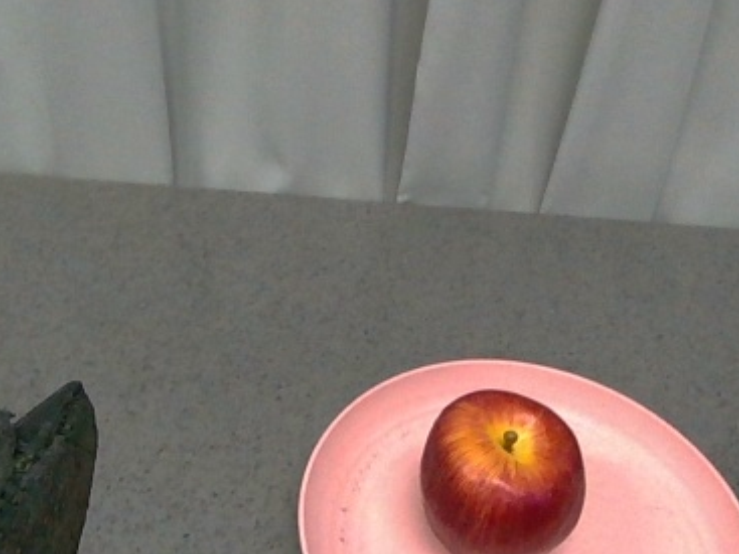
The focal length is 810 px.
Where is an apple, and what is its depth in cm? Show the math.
Location: (502, 472)
Edge pixels: (421, 456), (581, 509)
Apparent size = √((581 − 421)² + (509 − 456)²) = 169 px
Actual size ≈ 7.7 cm
Depth = focal length × actual size ÷ apparent size = 810 × 7.7 ÷ 169 = 36.9 cm
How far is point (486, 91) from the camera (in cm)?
65.9
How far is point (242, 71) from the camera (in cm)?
67.1
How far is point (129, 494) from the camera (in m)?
0.431
